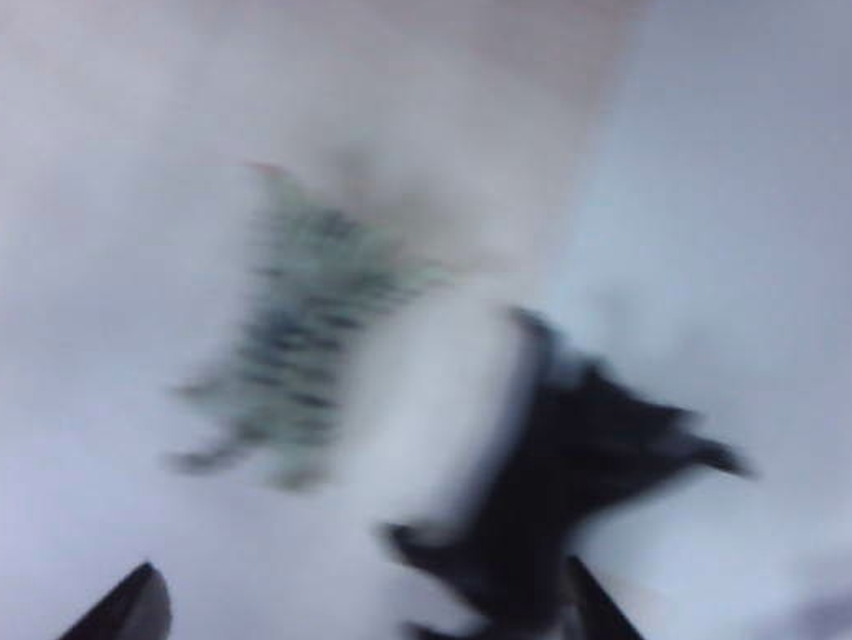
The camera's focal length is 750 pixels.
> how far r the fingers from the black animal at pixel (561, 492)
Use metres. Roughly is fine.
0.05
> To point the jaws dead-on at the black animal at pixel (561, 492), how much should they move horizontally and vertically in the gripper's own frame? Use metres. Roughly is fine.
0.03 to the right, then 0.02 down
